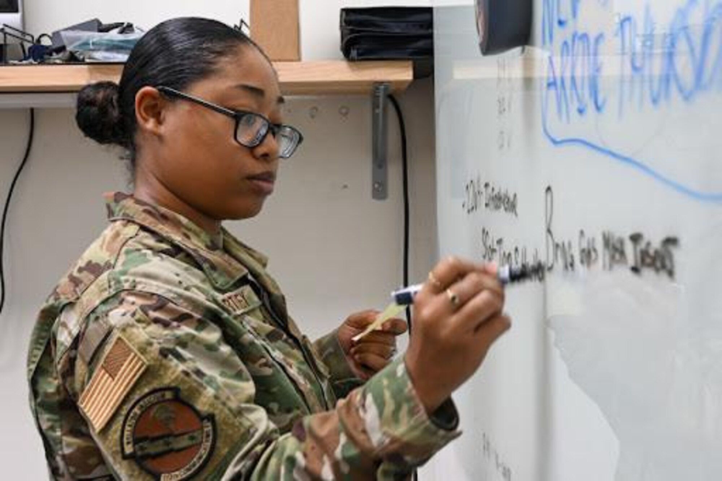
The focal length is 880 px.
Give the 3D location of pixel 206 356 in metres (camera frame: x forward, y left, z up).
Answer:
(0.78, 0.14, -0.10)

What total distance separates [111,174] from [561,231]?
4.71ft

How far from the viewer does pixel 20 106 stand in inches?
75.4

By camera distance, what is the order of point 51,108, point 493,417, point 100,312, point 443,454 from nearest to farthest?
point 100,312 → point 493,417 → point 443,454 → point 51,108

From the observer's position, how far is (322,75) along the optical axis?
69.3 inches

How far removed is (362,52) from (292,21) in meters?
0.15

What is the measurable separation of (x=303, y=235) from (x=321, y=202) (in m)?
0.09

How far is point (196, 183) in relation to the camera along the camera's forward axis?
3.17ft

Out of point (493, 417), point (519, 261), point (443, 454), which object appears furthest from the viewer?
point (443, 454)

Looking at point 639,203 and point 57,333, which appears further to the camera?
point 57,333

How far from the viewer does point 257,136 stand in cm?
96

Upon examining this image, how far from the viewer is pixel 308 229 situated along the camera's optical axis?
2.03 m

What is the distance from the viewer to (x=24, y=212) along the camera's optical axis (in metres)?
2.01

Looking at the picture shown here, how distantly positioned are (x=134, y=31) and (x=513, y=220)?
1106mm

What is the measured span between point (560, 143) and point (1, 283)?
157cm

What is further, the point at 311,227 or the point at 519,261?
the point at 311,227

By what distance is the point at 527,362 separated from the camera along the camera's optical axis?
963 millimetres

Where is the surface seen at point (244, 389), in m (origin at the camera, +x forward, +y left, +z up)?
(0.79, 0.10, -0.13)

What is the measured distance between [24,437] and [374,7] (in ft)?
4.13

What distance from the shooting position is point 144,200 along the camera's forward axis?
991mm

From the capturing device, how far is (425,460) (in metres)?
0.67

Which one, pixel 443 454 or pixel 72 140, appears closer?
pixel 443 454

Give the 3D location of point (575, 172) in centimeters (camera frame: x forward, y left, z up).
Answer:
(76, -18, 6)
